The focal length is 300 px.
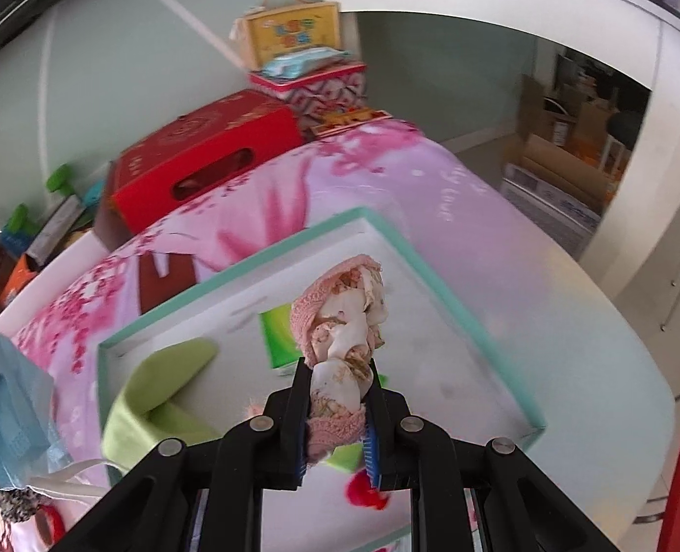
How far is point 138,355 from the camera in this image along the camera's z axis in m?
0.24

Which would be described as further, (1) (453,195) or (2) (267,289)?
(1) (453,195)

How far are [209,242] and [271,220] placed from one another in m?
0.07

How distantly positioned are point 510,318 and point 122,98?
2.552ft

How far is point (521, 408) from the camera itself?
0.15 metres

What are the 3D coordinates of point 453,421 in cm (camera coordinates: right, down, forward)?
(7.6, 9.5, 17.2)

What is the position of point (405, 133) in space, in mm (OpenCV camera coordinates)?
(94, -203, 388)

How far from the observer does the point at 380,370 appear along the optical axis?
0.669 feet

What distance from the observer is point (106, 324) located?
0.27 meters

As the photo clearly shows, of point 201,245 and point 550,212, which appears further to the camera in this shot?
point 550,212

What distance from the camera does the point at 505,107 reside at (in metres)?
1.12

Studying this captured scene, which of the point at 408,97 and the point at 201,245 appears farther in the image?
the point at 408,97

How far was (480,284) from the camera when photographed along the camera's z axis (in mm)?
237

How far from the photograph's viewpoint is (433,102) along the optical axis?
926 mm

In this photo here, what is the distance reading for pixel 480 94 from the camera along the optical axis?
1.00 metres

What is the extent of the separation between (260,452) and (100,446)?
0.26 m

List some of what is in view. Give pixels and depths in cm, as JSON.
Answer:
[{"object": "bright green card", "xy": [279, 339], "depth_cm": 20.3}, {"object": "pink flowered cloth", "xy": [425, 176], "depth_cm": 33.0}]

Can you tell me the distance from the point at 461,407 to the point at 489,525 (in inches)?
5.59
